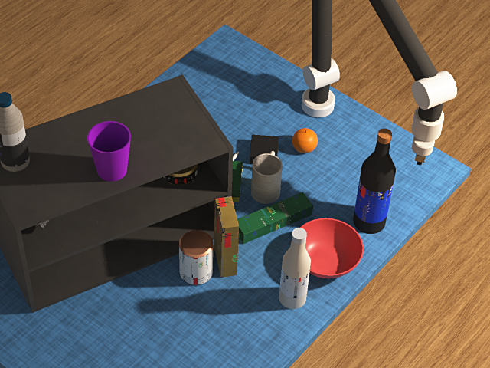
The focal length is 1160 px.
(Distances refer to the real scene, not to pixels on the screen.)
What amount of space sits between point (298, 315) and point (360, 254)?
0.199 m

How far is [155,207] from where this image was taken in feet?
8.237

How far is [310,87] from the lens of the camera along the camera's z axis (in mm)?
2844

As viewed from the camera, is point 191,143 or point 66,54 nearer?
point 191,143

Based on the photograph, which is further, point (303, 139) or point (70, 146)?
point (303, 139)

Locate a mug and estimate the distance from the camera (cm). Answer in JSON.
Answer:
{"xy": [266, 178], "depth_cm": 265.1}

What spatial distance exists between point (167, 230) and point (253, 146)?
1.041ft

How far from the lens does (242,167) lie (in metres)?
2.772

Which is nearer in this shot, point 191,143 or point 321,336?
point 191,143

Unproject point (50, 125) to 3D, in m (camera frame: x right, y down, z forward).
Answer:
(-0.415, -0.125, 2.464)

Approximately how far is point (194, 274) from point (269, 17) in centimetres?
211.7

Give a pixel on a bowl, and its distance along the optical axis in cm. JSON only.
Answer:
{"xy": [332, 248], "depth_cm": 263.8}

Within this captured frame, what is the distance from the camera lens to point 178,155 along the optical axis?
2.420 meters

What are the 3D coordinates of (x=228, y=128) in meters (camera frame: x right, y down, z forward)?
(-0.041, -0.138, 2.874)

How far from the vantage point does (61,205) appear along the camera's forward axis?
2325mm

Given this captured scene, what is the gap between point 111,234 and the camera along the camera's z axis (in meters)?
2.460

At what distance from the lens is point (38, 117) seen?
13.413 ft

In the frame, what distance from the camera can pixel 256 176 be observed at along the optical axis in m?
2.665

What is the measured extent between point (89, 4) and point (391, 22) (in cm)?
228.7
